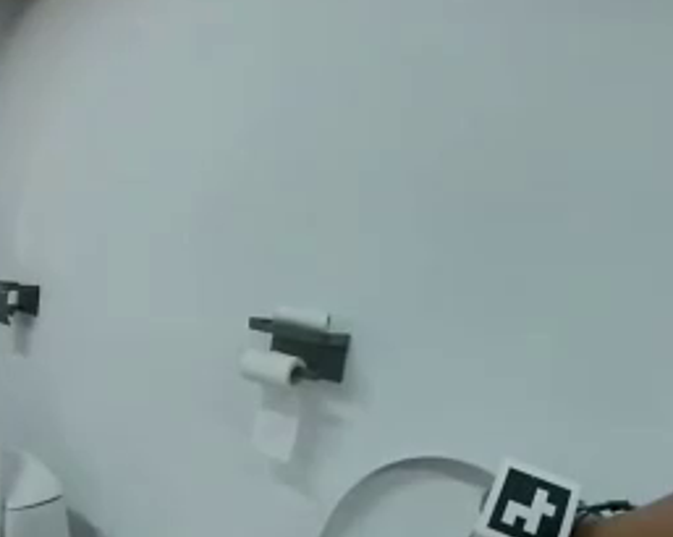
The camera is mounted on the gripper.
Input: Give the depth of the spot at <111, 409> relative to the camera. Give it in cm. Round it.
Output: approximately 101cm
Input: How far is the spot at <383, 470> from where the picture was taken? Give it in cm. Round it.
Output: approximately 50cm
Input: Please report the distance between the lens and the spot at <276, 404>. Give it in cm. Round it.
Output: approximately 74cm
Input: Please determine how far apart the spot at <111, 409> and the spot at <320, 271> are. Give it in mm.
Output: approximately 713mm
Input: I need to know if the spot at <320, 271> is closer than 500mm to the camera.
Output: no
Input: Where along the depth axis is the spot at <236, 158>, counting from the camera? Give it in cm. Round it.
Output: approximately 95cm
